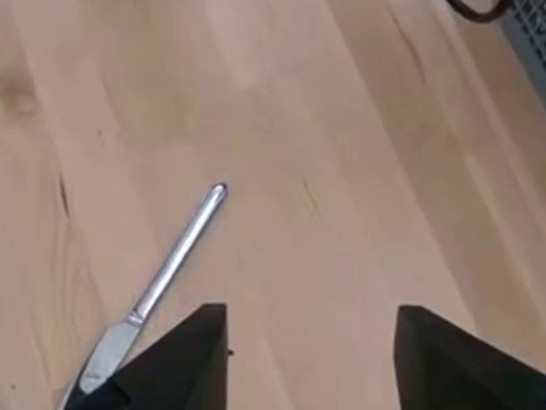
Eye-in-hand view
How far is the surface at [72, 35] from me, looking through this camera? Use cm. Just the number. 46.9
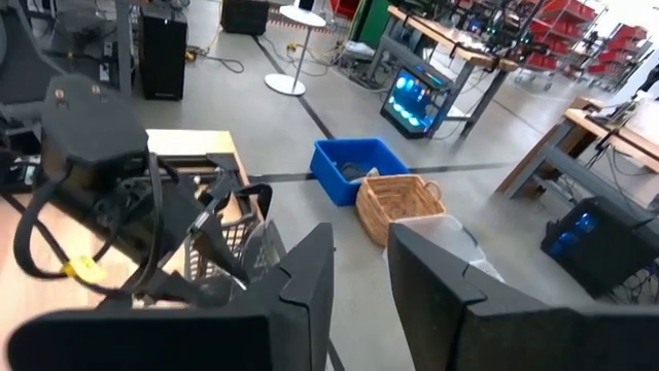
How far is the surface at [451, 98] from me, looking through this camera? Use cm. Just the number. 296.8
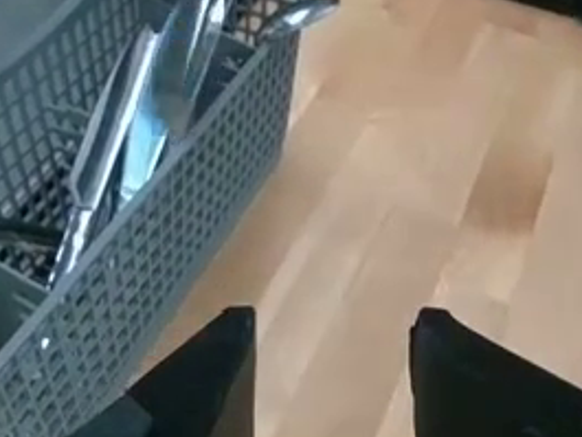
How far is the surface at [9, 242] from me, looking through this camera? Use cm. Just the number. 31.5
